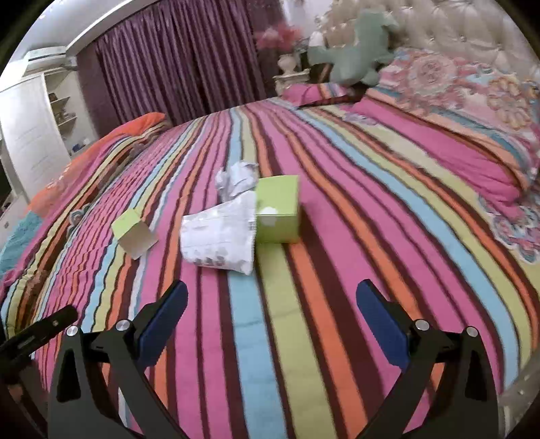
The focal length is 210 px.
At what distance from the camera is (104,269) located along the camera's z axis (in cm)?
28.3

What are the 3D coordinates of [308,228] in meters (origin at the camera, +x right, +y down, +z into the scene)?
(0.049, 0.012, 0.263)

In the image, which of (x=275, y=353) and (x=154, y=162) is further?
(x=154, y=162)

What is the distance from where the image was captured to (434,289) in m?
0.155

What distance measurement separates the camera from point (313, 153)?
42.9 cm

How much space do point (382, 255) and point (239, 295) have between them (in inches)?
6.44

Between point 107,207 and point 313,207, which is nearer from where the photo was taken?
point 313,207

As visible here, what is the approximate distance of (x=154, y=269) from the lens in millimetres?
262

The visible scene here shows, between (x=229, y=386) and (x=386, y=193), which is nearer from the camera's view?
(x=229, y=386)

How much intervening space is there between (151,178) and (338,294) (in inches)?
22.76

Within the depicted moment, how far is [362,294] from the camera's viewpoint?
3.94 inches

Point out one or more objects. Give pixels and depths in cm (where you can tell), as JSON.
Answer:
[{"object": "white wardrobe", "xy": [29, 135]}, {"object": "white bag", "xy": [219, 240], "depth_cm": 22.1}, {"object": "crumpled paper", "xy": [236, 179], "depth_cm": 29.0}, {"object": "long box", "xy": [133, 233], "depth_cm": 27.4}, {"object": "square green box", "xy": [277, 213], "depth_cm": 22.5}]

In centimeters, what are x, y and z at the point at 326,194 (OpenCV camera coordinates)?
(8.6, -3.8, 30.9)

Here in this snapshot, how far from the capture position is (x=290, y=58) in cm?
150.3

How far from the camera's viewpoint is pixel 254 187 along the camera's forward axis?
29.1 cm

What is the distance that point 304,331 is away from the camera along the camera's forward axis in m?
0.166

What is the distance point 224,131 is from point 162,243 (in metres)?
0.580

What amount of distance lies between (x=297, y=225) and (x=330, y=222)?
0.180ft
